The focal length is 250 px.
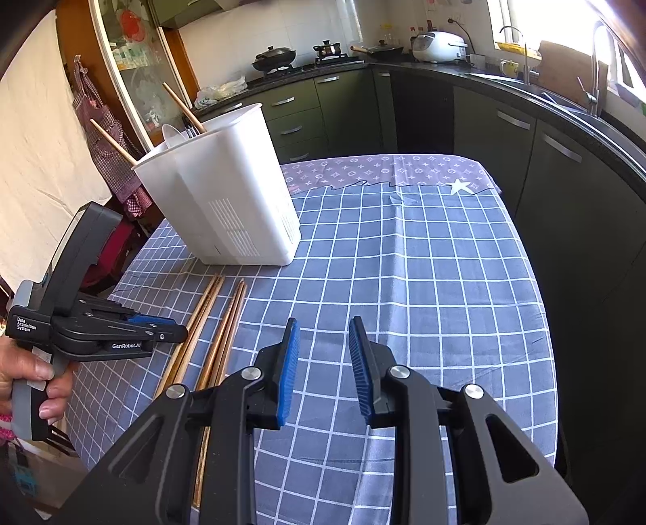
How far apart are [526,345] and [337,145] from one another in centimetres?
180.3

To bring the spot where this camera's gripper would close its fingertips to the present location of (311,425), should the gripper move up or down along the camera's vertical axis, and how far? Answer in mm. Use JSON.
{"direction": "down", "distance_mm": 80}

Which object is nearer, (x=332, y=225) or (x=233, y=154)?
(x=233, y=154)

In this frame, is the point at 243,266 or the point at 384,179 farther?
the point at 384,179

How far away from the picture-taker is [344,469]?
0.13 m

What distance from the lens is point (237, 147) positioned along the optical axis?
6.32 inches

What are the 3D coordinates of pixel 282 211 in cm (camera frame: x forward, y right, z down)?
(23.3, -3.6, -5.2)

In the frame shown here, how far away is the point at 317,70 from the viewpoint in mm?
1246

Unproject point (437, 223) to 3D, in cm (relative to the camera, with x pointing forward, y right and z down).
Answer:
(25.7, 13.2, -4.9)

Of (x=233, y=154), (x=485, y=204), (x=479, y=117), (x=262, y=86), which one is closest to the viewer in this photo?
(x=233, y=154)

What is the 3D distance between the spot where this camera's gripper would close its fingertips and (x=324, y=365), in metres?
0.07

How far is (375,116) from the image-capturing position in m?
1.52

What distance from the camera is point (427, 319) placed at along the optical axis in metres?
0.19

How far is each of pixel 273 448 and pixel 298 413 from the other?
1.41 inches

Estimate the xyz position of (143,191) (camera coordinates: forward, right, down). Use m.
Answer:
(1.066, -0.973, -0.413)

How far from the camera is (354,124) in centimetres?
156.2

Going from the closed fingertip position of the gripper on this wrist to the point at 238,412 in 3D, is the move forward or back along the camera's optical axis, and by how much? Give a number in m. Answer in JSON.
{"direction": "back", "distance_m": 0.069}

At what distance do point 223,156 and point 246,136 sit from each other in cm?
2.3

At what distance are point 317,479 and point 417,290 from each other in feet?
0.57

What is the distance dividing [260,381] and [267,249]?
18.2 centimetres

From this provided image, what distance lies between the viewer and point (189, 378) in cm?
19.9

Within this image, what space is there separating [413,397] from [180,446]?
0.232 feet

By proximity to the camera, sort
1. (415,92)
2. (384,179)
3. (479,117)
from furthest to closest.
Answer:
1. (415,92)
2. (479,117)
3. (384,179)

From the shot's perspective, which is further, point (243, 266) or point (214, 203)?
point (243, 266)

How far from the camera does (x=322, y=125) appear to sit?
1.53 metres

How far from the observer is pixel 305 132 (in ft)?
5.13

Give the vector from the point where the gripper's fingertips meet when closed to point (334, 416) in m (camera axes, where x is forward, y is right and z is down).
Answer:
(0.028, 0.009, 0.072)
